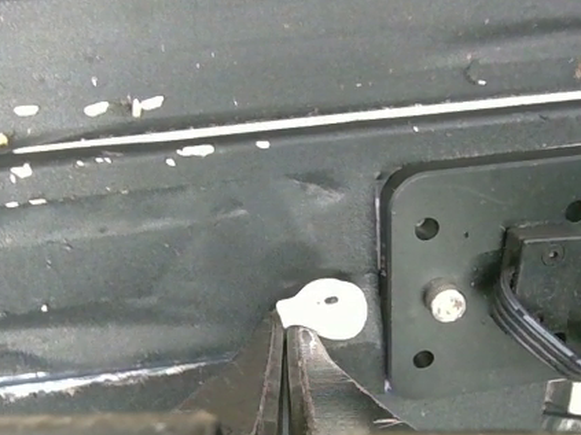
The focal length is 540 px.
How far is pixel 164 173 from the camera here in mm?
134

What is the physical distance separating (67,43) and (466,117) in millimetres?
99

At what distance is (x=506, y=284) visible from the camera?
0.150 meters

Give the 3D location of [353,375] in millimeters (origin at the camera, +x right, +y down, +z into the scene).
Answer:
(19, 48, 159)

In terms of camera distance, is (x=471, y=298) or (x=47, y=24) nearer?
(x=47, y=24)

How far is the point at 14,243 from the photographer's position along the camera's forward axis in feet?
0.445

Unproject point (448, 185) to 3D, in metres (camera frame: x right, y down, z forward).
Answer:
(0.040, -0.008, 0.139)

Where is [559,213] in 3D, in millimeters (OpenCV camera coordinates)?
(73, -1, 146)

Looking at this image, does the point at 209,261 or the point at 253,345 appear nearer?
the point at 253,345

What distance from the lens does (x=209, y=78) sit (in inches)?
5.49

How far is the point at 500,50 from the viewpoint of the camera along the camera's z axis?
14.7 cm

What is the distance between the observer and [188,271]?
143 mm

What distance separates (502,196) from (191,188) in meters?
0.080

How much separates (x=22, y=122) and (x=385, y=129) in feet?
0.298

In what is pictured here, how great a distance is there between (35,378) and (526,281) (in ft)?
0.461

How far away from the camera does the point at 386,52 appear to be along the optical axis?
143mm

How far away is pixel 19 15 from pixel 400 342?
0.419 feet

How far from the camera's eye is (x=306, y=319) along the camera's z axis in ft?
0.482

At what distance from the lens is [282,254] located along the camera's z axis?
14.4 centimetres
